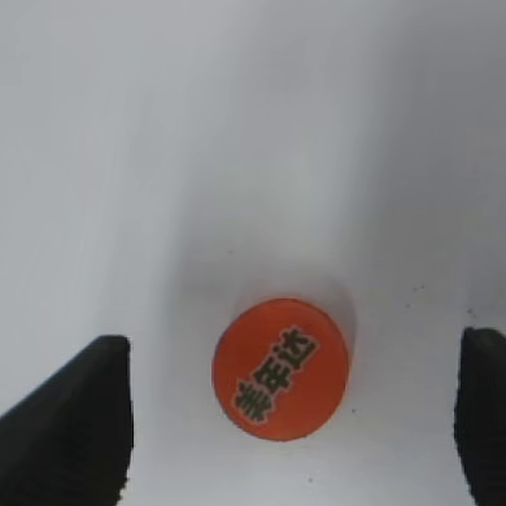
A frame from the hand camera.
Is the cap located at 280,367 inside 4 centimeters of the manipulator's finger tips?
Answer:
yes
